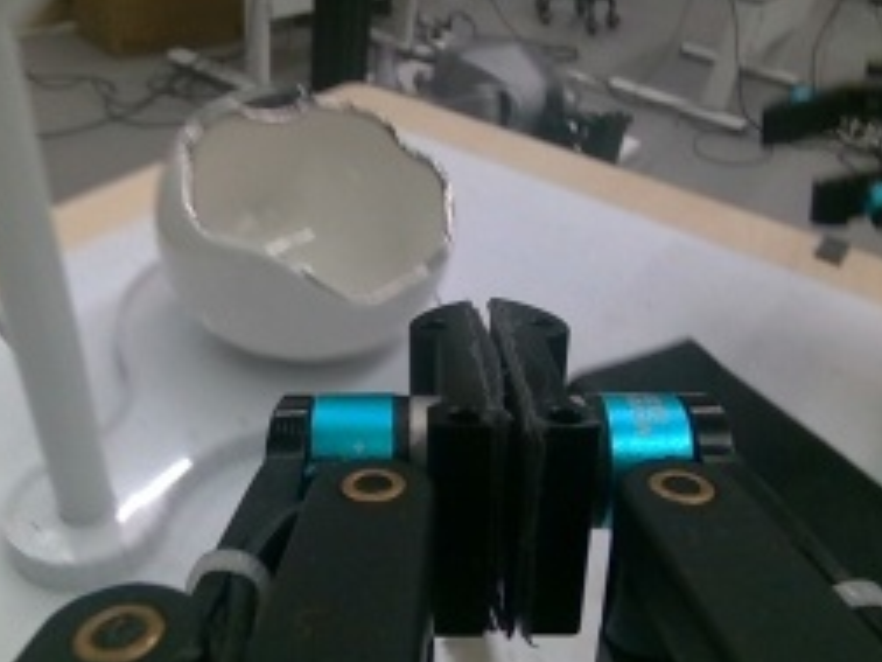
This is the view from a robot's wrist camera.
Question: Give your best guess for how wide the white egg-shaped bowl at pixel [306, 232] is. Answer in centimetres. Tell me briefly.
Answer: Measured across, the white egg-shaped bowl at pixel [306, 232] comes to 12.1 cm.

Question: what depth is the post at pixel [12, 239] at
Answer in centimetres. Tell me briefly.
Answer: Measured from the camera, the post at pixel [12, 239] is 20.6 cm away.

